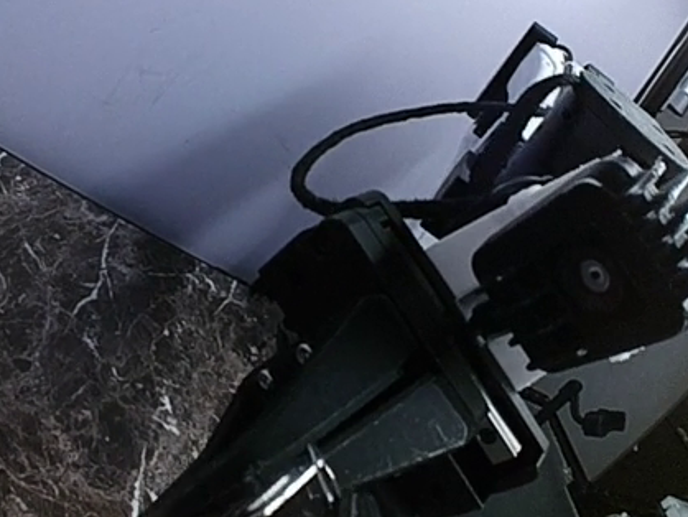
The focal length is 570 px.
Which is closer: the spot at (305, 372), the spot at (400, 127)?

spot at (305, 372)

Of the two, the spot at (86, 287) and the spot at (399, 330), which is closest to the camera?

spot at (399, 330)

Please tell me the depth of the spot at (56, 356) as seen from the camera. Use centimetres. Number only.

44.6

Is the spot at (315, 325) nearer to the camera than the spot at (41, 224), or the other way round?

spot at (315, 325)

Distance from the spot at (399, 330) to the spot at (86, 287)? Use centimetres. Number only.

48.2

